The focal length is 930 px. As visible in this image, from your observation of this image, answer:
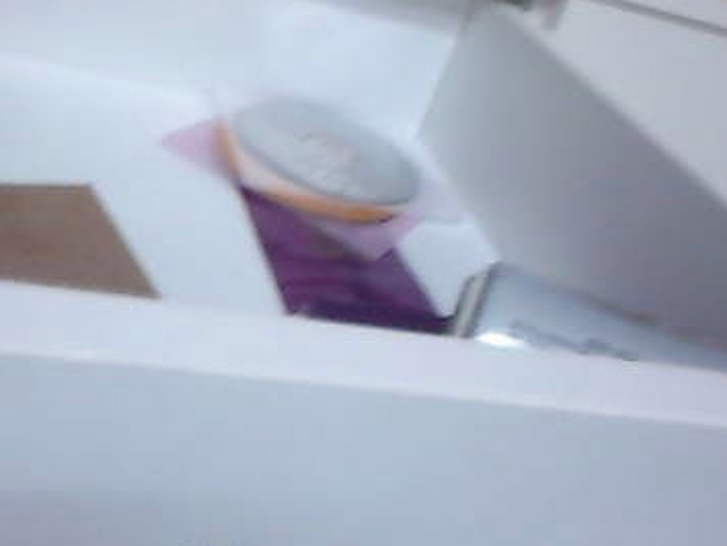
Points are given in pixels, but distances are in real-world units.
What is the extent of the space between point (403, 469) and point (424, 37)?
1.425 ft

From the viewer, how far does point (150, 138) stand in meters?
0.519

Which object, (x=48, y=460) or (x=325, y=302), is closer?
(x=48, y=460)

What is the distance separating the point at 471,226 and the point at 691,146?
0.683ft

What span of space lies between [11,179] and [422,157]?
27.7 cm

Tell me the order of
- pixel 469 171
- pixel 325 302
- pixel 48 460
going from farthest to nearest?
pixel 469 171
pixel 325 302
pixel 48 460

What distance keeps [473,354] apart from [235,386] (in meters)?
0.050

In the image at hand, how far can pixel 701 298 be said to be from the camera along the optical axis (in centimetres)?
38.1

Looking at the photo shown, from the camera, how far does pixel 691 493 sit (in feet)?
0.648

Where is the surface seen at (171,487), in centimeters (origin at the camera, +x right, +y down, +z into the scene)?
(-3.4, 3.7, 16.4)

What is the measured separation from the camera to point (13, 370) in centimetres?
14.2

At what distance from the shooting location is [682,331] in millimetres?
389

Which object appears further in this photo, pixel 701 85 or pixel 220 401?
pixel 701 85

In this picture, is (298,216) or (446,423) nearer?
(446,423)

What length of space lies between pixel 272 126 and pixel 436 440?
0.411 metres

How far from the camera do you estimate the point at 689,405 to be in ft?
0.624

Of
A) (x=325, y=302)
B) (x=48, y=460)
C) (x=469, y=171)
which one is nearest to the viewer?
(x=48, y=460)

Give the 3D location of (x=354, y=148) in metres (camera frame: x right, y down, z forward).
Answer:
(-0.006, -0.079, 0.586)

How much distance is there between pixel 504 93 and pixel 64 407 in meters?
0.442

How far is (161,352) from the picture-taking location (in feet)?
0.497

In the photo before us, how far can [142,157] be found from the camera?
497mm

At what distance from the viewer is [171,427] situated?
0.513 ft

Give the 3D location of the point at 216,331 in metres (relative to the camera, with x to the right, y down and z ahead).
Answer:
(-0.025, 0.010, 0.161)
